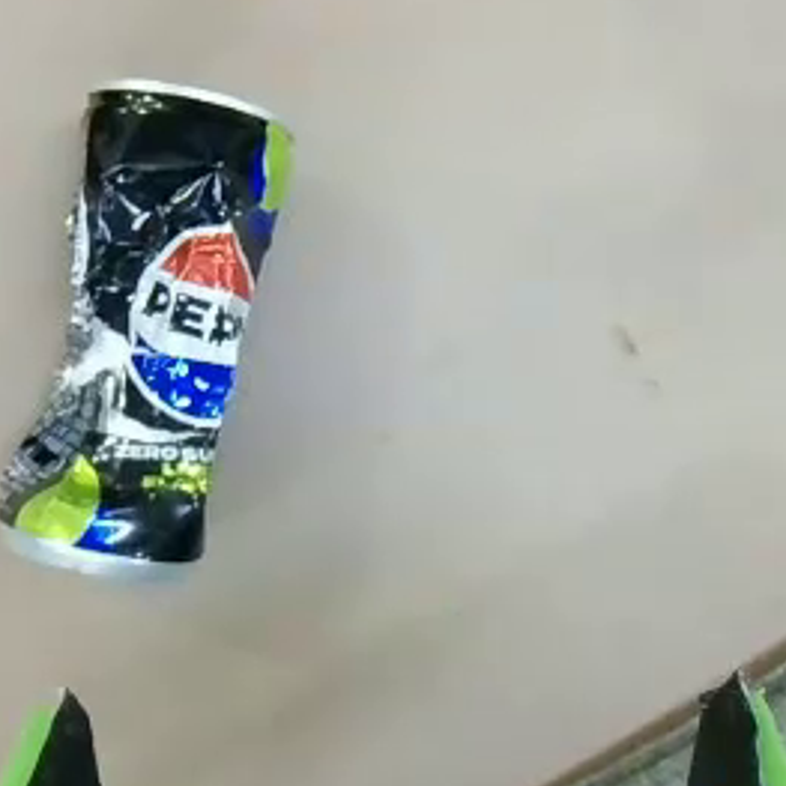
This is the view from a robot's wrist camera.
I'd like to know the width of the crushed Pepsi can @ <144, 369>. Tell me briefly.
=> The real width of the crushed Pepsi can @ <144, 369> is roughly 41 mm.
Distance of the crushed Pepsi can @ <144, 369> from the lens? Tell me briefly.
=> The crushed Pepsi can @ <144, 369> sits 245 mm from the camera.
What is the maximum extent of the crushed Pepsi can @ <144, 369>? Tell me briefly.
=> The longest visible dimension of the crushed Pepsi can @ <144, 369> is 110 mm.
